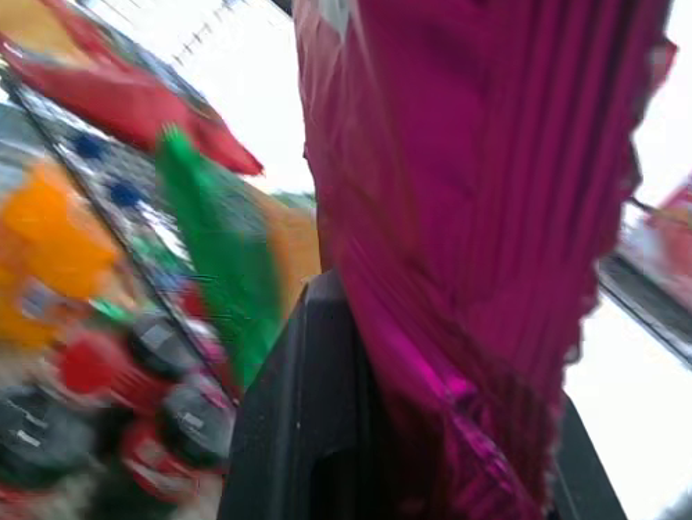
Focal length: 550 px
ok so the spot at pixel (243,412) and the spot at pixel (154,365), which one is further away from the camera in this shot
spot at pixel (154,365)
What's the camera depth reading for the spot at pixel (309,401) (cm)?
6.1
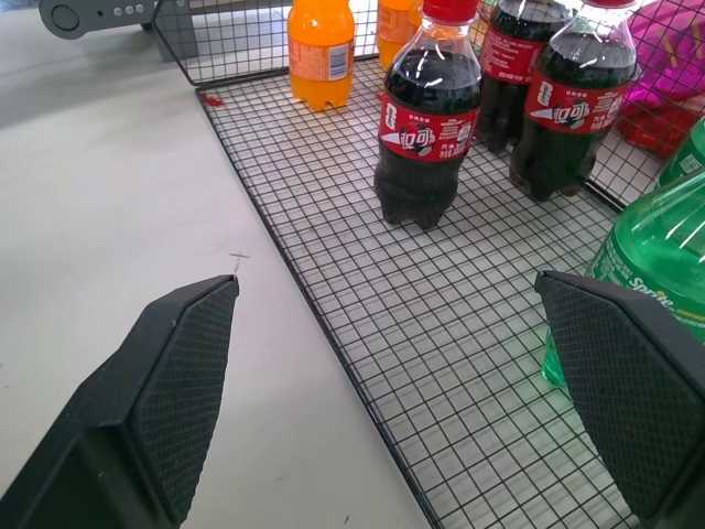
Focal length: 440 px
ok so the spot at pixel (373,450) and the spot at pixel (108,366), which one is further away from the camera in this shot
spot at pixel (373,450)
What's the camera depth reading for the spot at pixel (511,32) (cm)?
31.4
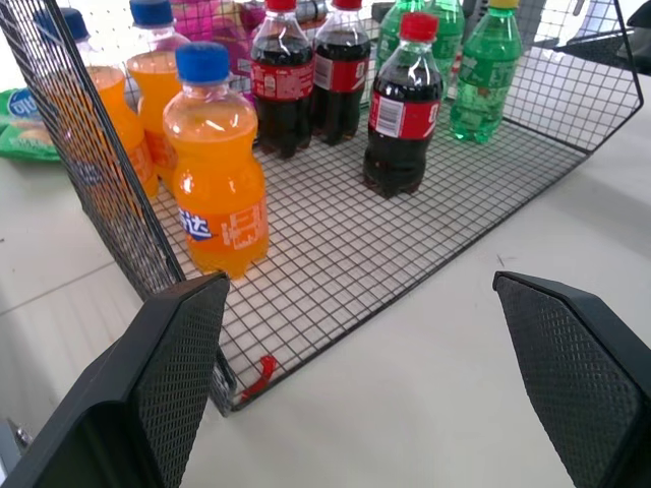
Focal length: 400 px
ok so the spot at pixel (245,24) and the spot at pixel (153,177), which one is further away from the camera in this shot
spot at pixel (245,24)
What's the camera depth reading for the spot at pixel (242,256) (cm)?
28.8
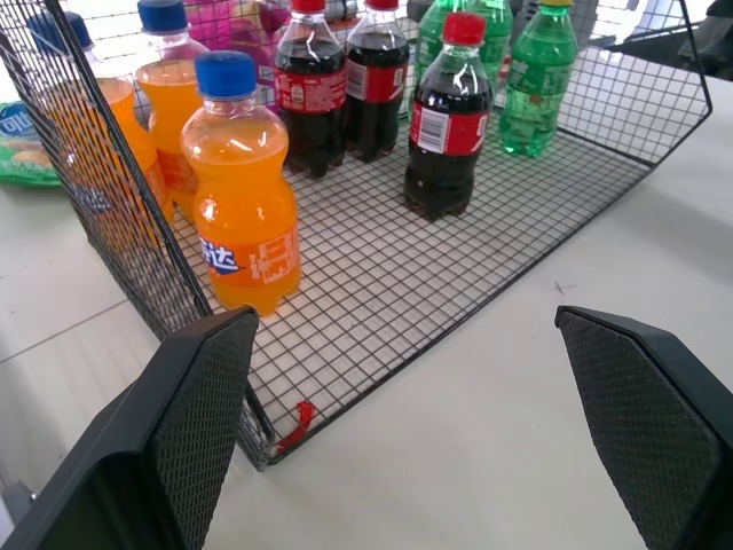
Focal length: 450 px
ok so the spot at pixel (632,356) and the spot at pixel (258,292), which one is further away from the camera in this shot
spot at pixel (258,292)
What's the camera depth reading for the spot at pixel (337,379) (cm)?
27.1
